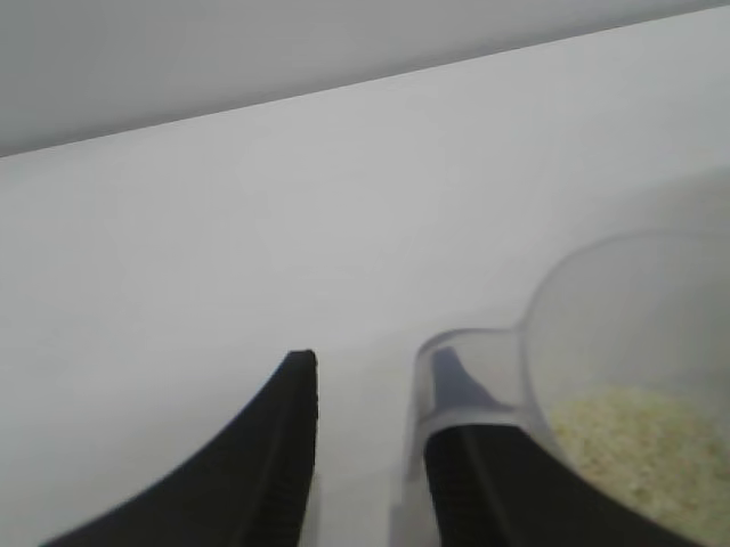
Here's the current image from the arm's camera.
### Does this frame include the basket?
No.

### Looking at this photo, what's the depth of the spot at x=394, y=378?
About 18.9 centimeters.

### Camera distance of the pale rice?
About 16.7 centimeters.

